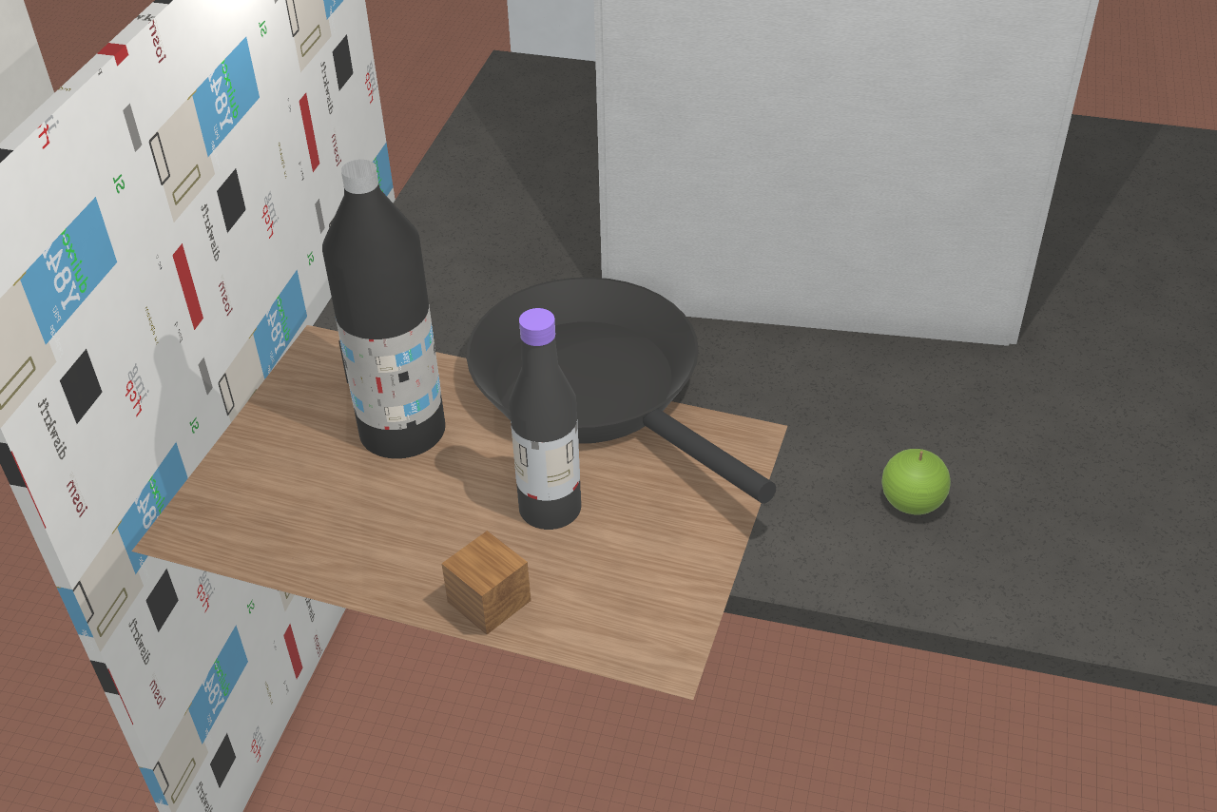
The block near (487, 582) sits 1.17 m from the camera.
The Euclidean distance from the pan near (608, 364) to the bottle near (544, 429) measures 0.27 m.
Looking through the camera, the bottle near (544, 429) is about 1.20 m away.
